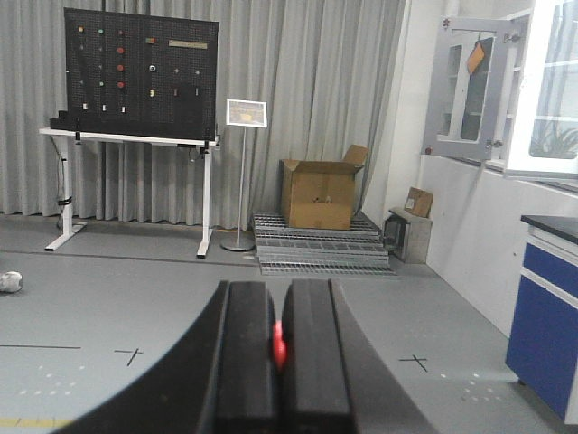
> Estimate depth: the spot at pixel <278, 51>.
It's 364.7 centimetres away.
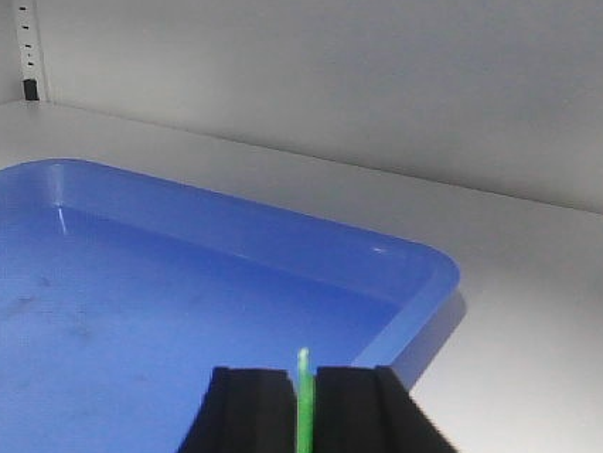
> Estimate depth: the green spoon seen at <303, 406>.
It's 10.2 centimetres away.
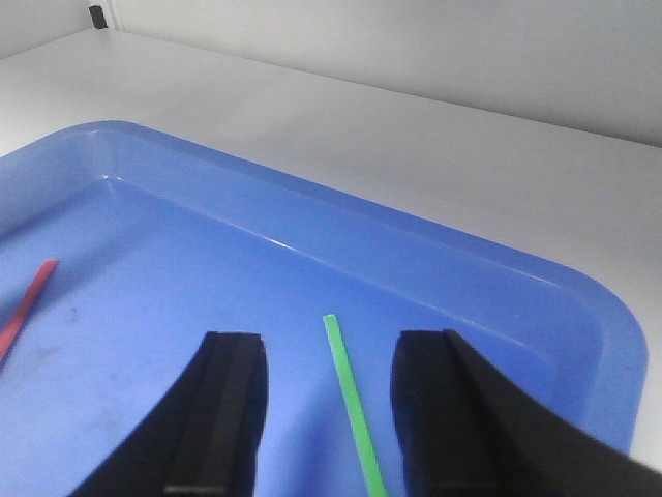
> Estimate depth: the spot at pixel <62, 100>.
It's 43.9 centimetres away.
